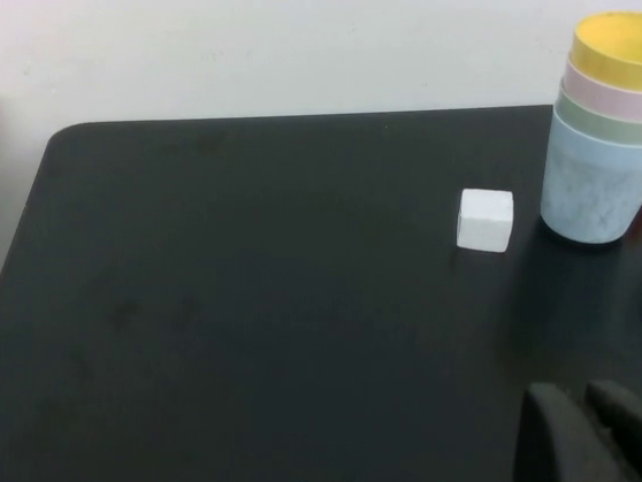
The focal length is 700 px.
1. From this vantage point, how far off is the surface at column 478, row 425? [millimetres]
368mm
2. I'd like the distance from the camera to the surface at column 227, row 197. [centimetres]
53.6cm
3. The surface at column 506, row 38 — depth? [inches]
24.5in
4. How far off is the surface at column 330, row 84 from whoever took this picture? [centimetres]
63.2cm
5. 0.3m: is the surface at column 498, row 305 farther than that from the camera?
Yes
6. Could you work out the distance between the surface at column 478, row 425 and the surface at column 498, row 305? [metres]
0.097m
